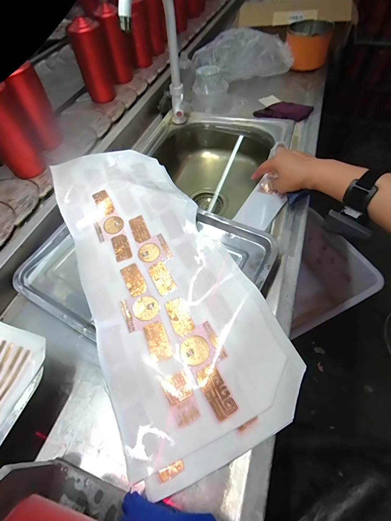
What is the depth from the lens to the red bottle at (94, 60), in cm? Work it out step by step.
Opposite edges: (80, 16), (105, 103)
Physical span across the line of sight ≈ 25.5 cm
Span in pixels = √((105 − 80)² + (103 − 16)²) = 91 px
Focal length ≈ 260 px
Distance = focal length × physical span ÷ span in pixels = 260 × 25.5 ÷ 91 = 72.9 cm
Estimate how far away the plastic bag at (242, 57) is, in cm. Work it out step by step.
Opposite edges: (192, 86), (292, 56)
Physical span across the line of sight ≈ 31.4 cm
Span in pixels = √((292 − 192)² + (86 − 56)²) = 104 px
Distance = focal length × physical span ÷ span in pixels = 260 × 31.4 ÷ 104 = 78.5 cm
